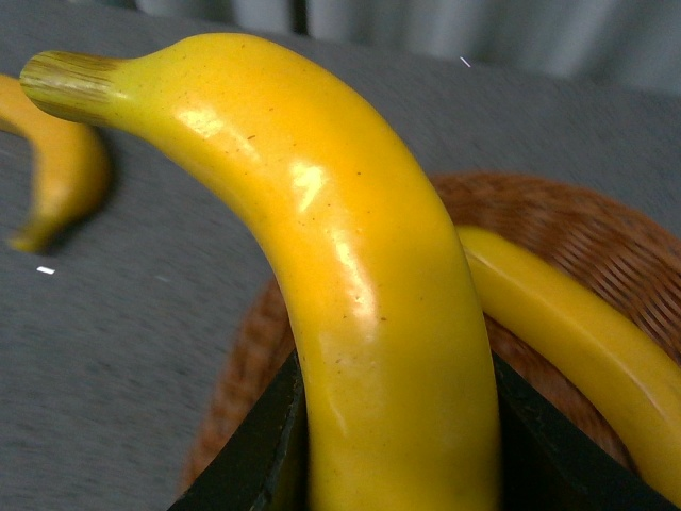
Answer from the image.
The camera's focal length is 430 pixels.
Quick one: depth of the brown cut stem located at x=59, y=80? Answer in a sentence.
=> The camera's distance to the brown cut stem located at x=59, y=80 comes out to 4.0 inches.
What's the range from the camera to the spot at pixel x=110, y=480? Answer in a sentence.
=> The camera sees the spot at pixel x=110, y=480 at a depth of 8.3 inches.
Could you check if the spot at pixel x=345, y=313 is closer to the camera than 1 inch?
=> No
